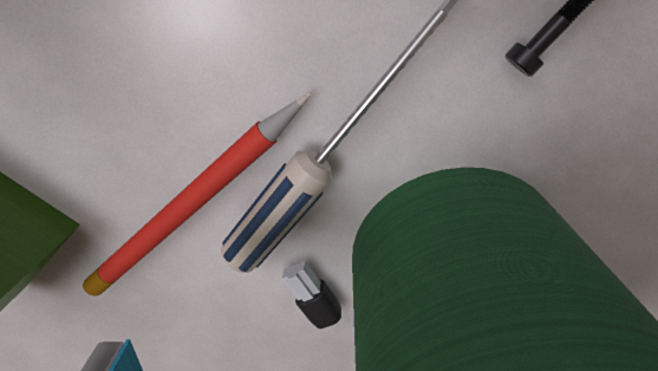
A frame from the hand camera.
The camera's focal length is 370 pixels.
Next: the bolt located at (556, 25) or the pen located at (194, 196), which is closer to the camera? bolt
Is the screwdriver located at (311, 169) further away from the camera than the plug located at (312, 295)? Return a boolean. False
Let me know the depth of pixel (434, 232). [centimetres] 11.8
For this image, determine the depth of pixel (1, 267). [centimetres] 13.4
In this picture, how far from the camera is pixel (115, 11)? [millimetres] 123
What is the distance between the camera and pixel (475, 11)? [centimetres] 12.0
